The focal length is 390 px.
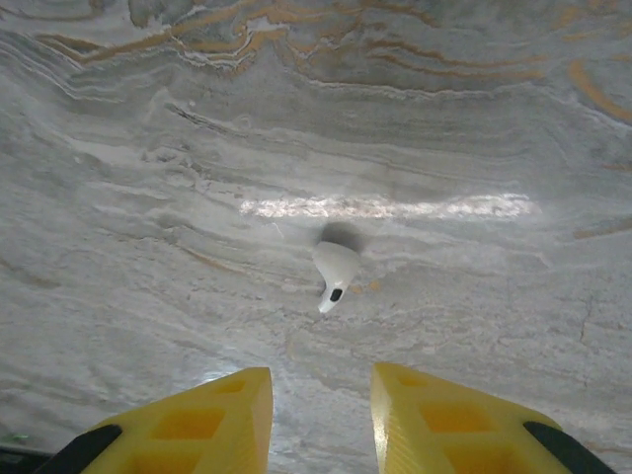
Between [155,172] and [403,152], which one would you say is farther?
[155,172]

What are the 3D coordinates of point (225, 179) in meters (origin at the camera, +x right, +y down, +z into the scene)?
(-0.031, -0.019, 0.129)

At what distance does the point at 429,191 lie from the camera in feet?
0.384

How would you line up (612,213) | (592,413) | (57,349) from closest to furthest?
1. (612,213)
2. (592,413)
3. (57,349)

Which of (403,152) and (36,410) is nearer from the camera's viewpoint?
(403,152)

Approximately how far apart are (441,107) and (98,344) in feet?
0.651

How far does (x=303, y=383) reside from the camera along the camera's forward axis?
183 millimetres

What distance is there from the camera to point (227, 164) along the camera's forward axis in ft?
0.413

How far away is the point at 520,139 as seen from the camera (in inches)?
4.08

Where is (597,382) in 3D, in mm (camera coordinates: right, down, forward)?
(107, 56, 146)

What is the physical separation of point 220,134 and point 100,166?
0.050 meters

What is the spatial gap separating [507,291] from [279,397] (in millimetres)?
121

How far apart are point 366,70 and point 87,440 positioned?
0.328 ft

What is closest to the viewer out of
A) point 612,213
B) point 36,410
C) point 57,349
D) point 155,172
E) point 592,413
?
point 612,213

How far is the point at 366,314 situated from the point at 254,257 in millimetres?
49

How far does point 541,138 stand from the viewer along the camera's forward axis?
0.102 metres

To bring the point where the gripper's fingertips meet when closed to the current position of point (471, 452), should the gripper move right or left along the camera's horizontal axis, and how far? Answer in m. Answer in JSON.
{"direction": "right", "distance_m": 0.022}

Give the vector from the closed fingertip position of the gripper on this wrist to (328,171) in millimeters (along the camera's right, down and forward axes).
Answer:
(2, -56, 27)

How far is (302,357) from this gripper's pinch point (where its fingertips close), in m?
0.081

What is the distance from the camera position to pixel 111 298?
0.578 feet

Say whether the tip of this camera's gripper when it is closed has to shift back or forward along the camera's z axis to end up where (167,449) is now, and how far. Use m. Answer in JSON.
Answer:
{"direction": "back", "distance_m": 0.035}

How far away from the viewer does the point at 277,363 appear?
178 mm

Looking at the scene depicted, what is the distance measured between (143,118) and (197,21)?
36 millimetres

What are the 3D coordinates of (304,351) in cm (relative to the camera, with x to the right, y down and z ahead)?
(-0.6, 5.0, 16.9)

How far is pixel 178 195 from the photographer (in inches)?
5.37

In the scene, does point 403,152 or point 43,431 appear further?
point 43,431

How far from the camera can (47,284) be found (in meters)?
0.180
